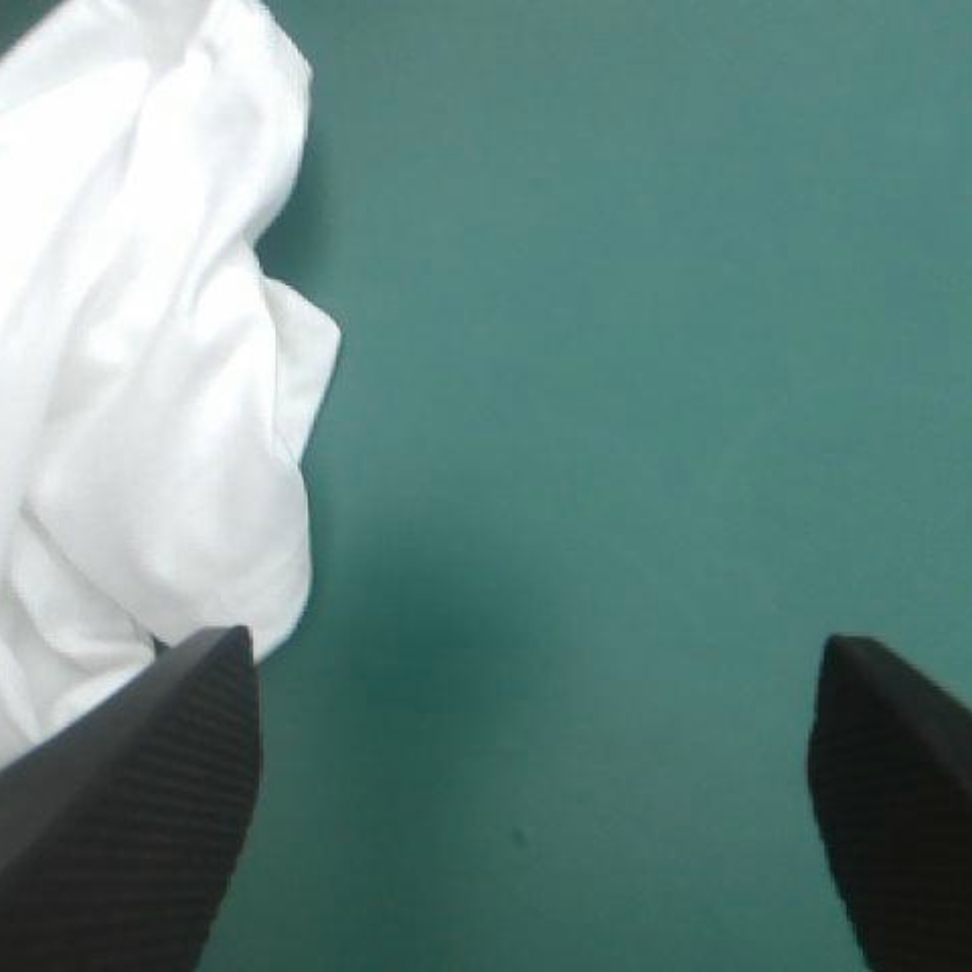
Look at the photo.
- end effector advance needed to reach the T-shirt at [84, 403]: 16 cm
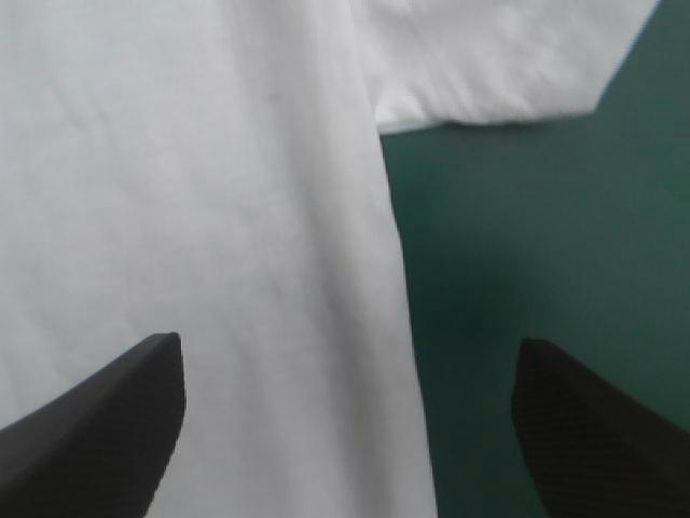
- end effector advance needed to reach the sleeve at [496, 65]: 7 cm
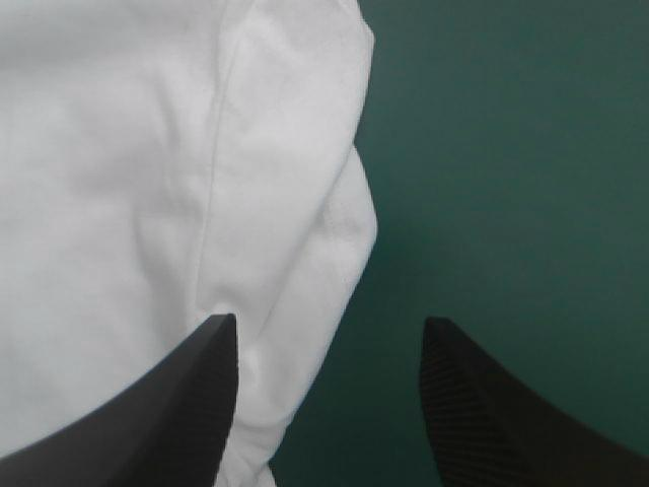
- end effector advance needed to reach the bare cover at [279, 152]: 10 cm
